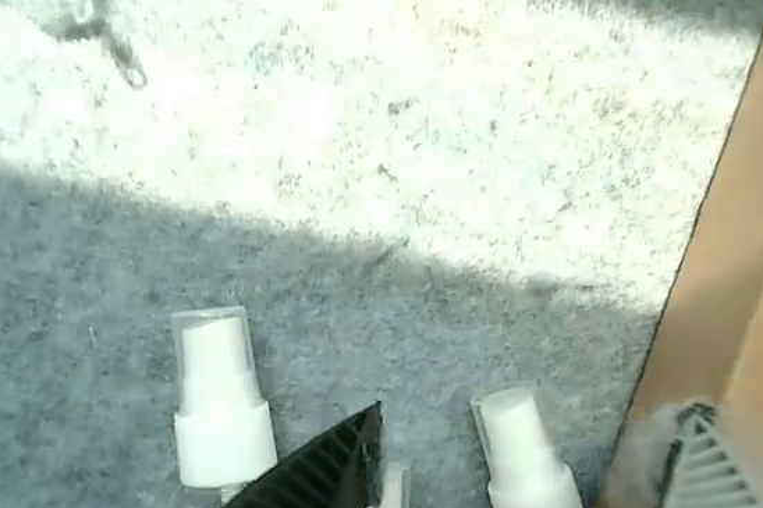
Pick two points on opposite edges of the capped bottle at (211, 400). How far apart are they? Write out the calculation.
Physical size ≈ 1.8 cm
Opposite edges: (180, 404), (260, 396)
Apparent size = sqrt((260 - 180)^2 + (404 - 396)^2) = 80 px
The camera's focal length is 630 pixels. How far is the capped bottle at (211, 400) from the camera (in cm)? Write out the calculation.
Distance = focal length * physical size / apparent size = 630 * 1.8 / 80 = 14.2 cm
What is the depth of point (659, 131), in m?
0.160
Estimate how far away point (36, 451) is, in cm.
16.8
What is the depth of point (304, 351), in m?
0.165
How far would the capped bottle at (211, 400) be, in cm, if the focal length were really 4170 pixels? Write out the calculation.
Distance = focal length * physical size / apparent size = 4170 * 1.8 / 80 = 93.8 cm
